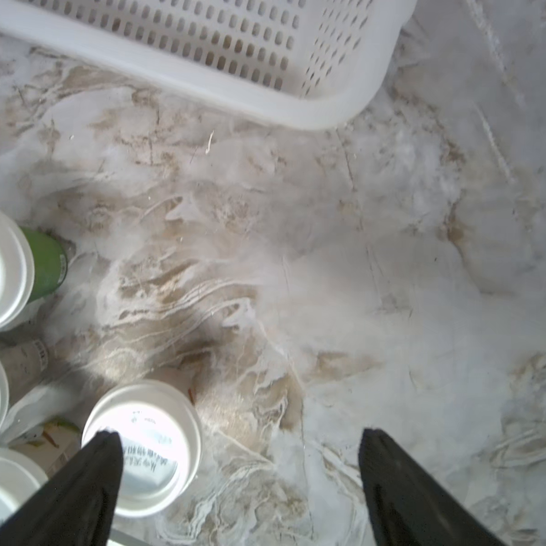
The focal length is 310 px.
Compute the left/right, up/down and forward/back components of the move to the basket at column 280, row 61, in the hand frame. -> 2.9 centimetres right, 11.9 centimetres up and 22.5 centimetres forward.
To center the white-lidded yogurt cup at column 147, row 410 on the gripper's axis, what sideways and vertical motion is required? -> 5.6 centimetres left and 5.7 centimetres down.
